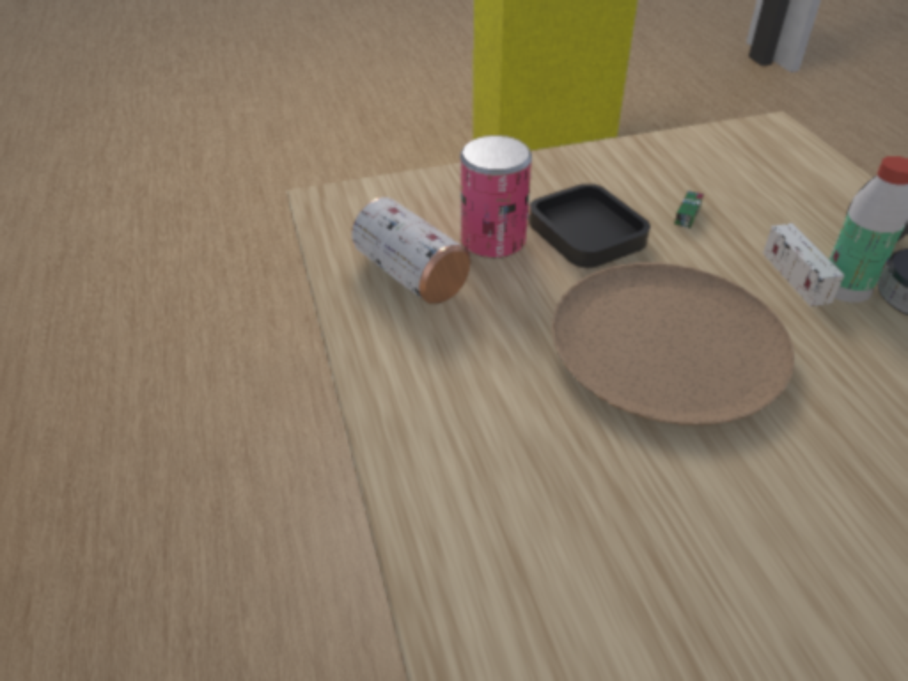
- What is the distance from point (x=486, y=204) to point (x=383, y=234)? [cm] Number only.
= 11.0
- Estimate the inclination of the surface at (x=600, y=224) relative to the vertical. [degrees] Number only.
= 90
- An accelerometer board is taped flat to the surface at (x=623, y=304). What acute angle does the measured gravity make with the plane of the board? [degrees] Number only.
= 90
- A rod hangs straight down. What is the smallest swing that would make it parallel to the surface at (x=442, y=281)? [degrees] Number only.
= 0
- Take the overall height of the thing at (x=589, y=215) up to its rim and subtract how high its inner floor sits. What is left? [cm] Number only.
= 1.5
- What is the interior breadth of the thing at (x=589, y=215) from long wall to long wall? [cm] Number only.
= 8.8
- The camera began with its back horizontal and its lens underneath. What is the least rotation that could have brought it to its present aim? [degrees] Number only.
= 47
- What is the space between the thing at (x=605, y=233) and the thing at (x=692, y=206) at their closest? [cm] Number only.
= 4.4
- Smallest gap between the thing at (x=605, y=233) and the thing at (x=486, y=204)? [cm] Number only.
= 1.3
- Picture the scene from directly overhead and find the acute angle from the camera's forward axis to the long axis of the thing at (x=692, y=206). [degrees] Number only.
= 27
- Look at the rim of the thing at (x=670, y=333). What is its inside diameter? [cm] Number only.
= 21.5
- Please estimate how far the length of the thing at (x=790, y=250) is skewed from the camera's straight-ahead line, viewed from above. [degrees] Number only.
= 12
